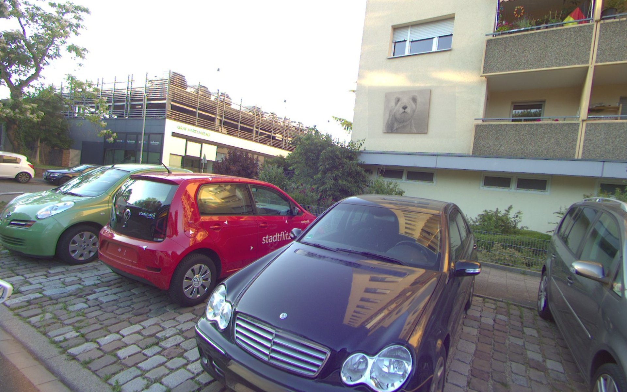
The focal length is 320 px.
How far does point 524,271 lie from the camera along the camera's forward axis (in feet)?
22.0

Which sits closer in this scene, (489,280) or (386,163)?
(489,280)

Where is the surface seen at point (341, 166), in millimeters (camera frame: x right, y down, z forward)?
(1039, -1456, 12672)

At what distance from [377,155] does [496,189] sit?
14.1 feet

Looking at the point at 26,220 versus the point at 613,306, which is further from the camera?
the point at 26,220

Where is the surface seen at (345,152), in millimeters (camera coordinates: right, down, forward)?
(1224, -2016, 12928)

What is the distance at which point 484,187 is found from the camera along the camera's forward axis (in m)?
11.2

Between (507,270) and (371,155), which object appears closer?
(507,270)

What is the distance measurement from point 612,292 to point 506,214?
9.42 meters

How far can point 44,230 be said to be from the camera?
176 inches

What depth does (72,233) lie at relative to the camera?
15.5 feet

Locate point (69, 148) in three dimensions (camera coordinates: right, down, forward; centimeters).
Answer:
(-2335, -519, 3065)

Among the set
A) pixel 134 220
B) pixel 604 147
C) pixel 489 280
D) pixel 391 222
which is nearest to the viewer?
pixel 391 222

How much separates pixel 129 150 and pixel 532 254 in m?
32.2

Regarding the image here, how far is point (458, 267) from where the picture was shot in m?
2.69

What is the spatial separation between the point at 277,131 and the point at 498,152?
105 ft

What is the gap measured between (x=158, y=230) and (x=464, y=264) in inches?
125

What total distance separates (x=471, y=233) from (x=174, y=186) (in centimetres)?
383

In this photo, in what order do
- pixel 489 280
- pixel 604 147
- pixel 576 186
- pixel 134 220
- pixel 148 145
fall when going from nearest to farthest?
pixel 134 220 < pixel 489 280 < pixel 604 147 < pixel 576 186 < pixel 148 145

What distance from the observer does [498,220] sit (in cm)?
897

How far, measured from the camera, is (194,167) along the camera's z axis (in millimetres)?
44743

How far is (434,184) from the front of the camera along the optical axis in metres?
12.1

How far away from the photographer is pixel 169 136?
91.4 feet
